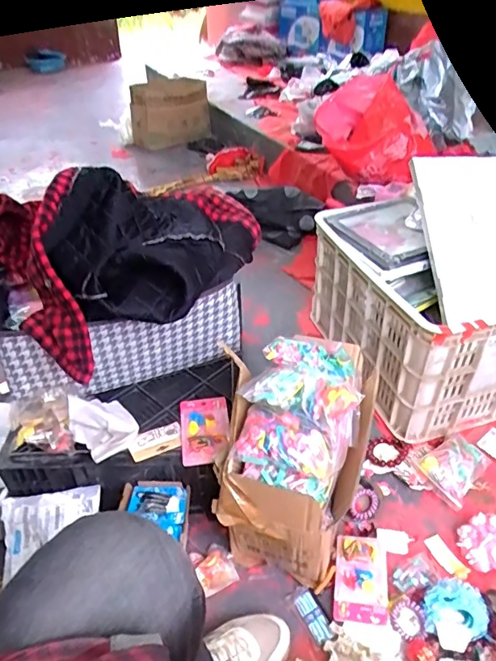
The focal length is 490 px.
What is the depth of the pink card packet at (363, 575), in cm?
77.4
